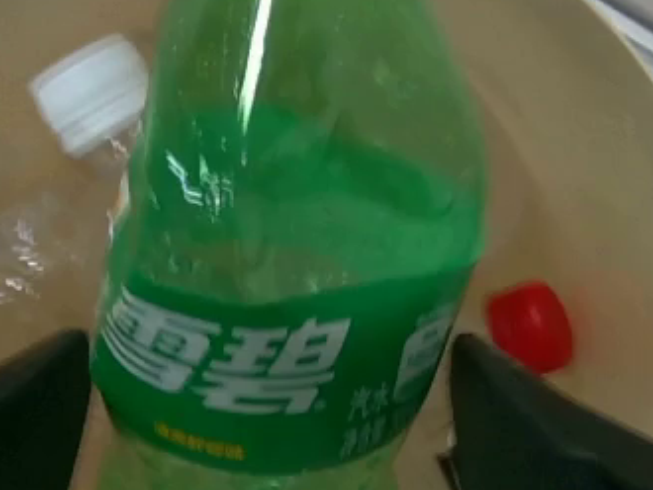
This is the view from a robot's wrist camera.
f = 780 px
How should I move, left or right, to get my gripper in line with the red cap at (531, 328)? right
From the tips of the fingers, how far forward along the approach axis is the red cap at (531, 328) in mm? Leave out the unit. 62
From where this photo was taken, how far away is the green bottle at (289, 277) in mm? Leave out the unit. 118
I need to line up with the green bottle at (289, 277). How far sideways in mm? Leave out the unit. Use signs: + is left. -5
